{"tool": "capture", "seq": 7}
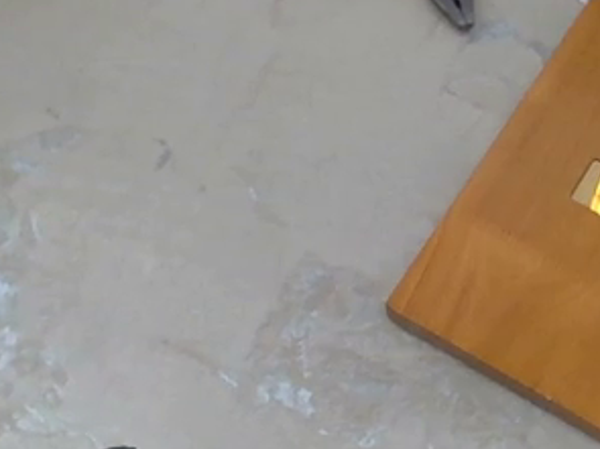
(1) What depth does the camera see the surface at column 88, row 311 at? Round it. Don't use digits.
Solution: forty-five centimetres
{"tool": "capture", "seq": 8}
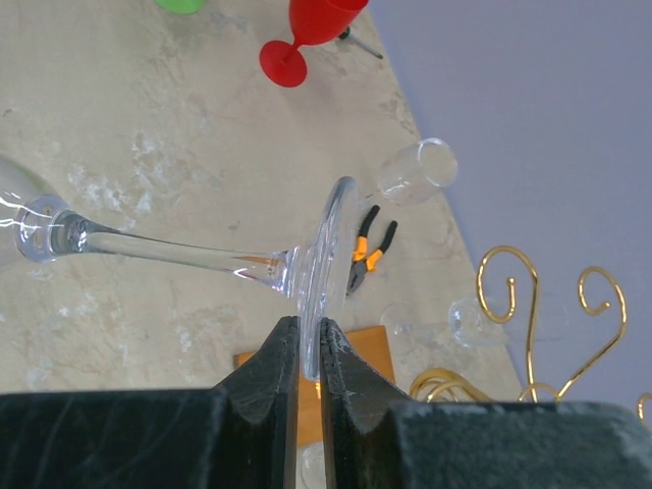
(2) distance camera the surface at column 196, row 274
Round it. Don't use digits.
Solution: fifty-two centimetres
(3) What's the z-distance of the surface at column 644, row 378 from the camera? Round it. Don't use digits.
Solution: fifty-seven centimetres
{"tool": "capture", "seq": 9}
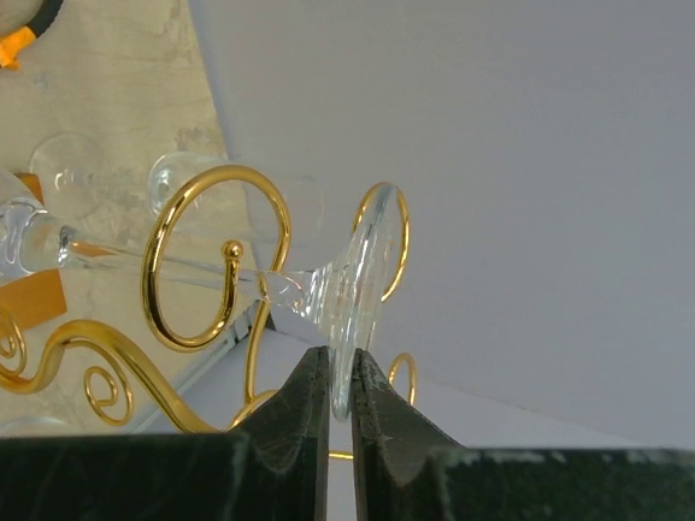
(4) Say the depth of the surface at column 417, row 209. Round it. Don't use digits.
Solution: fifty-three centimetres
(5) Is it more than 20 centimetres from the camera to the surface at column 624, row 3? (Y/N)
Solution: Y
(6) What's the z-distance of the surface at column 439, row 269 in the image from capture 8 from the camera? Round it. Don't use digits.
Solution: seventy-one centimetres
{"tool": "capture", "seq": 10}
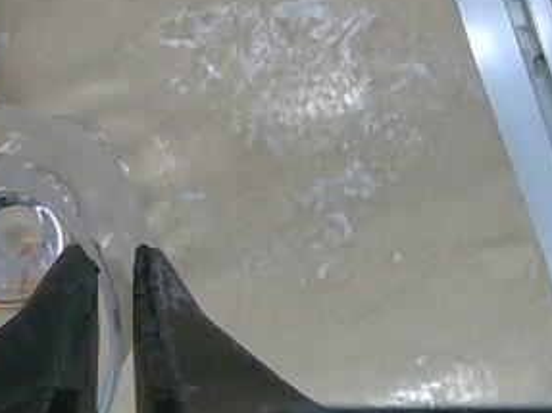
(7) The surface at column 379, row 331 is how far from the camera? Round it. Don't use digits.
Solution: thirty-seven centimetres
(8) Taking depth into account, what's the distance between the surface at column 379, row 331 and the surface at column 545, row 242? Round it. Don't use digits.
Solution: eight centimetres
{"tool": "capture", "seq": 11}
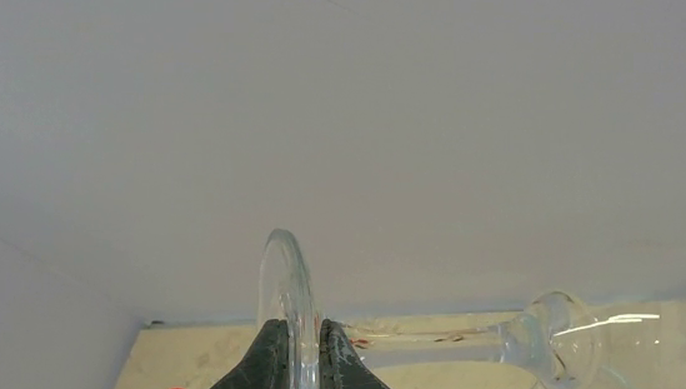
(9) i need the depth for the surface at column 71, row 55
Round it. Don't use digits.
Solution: forty-two centimetres
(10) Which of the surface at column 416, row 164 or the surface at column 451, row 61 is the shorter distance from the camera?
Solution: the surface at column 451, row 61
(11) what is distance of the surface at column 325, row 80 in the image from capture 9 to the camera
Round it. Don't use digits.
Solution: fifty centimetres
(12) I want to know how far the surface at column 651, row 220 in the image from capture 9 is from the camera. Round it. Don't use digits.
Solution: forty-one centimetres
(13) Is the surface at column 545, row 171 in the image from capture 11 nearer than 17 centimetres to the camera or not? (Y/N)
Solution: N
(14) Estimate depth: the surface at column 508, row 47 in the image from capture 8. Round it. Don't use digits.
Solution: fifty-nine centimetres
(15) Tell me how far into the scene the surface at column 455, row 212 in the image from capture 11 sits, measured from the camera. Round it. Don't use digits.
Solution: forty-nine centimetres
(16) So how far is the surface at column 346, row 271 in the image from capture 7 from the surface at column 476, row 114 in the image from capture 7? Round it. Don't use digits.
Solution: eleven centimetres
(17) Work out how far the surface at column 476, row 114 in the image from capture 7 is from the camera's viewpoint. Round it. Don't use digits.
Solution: forty-seven centimetres
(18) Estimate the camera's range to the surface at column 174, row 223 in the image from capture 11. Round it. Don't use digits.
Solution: sixty-four centimetres
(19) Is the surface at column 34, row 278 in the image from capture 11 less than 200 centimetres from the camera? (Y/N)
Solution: Y
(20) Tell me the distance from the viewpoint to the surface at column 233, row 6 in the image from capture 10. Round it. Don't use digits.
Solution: thirty-five centimetres
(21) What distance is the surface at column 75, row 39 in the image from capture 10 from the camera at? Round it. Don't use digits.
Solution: thirty-five centimetres
